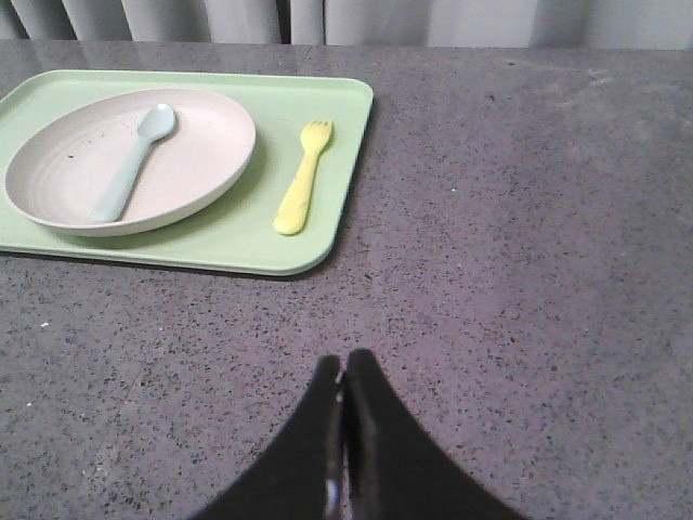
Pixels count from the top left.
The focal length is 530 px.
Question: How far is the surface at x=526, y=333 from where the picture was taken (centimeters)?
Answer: It's about 32.0 cm away.

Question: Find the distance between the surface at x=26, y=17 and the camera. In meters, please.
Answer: Close to 0.675 m.

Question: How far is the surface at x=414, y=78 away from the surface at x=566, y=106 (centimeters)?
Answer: Looks like 15.3 cm.

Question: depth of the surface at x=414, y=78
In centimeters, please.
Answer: About 55.6 cm.

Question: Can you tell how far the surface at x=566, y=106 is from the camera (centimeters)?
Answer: The surface at x=566, y=106 sits about 49.7 cm away.

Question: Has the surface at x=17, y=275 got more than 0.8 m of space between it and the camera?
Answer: no

